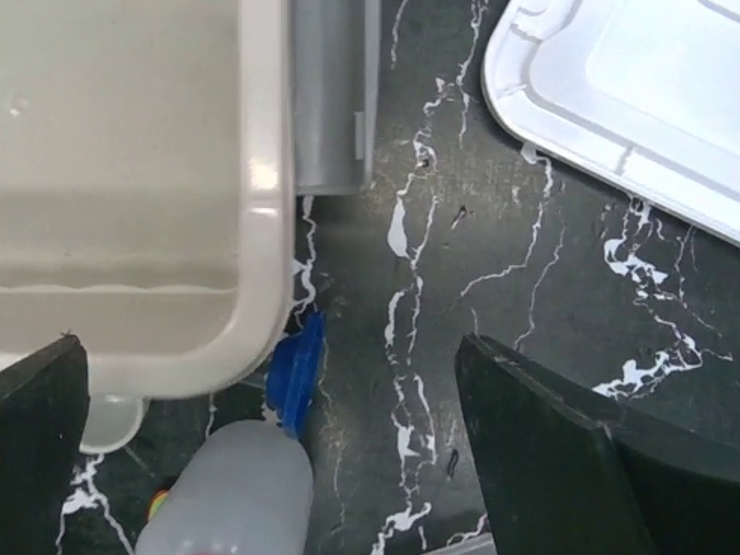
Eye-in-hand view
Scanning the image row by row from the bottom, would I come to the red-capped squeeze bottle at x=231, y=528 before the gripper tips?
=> yes
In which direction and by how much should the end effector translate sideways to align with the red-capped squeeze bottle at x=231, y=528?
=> 1.0 cm to the left
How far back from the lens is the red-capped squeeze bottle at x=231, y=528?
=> ~22.0 cm
